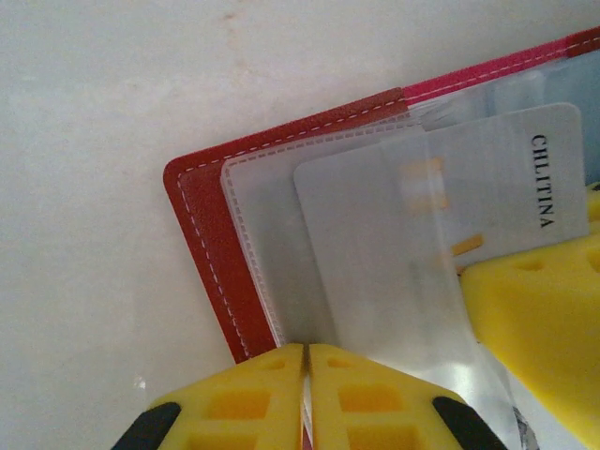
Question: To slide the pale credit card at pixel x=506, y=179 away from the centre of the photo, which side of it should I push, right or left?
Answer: left

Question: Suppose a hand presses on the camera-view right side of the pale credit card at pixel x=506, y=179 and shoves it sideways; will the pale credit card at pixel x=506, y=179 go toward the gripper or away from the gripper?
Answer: toward the gripper

